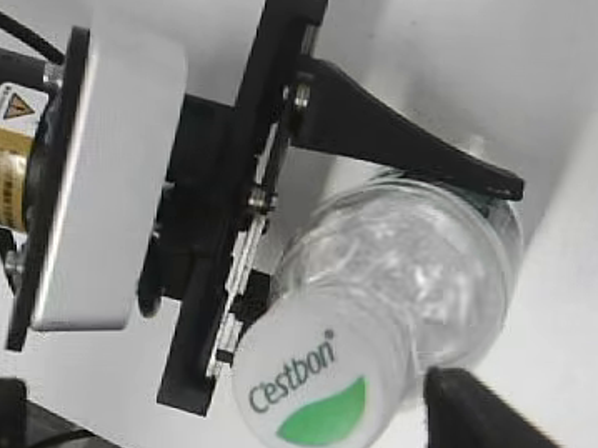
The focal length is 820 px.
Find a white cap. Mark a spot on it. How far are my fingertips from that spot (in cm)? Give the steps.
Where the fingertips would meet: pixel (226, 437), depth ≈ 12.1 cm
White cap: pixel (320, 365), depth ≈ 15.4 cm
Forward = object depth - fingertip depth = 15.4 - 12.1 = 3.3 cm
Right of the fingertips ≈ 1.8 cm
Down from the fingertips ≈ -0.7 cm
Total distance = √(forward² + right² + down²) = √(3.3² + 1.8² + (-0.7)²) = 3.8 cm
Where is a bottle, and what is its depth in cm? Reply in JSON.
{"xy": [393, 285], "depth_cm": 19.3}
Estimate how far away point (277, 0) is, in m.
0.250
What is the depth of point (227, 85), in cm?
33.6
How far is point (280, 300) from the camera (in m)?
0.163
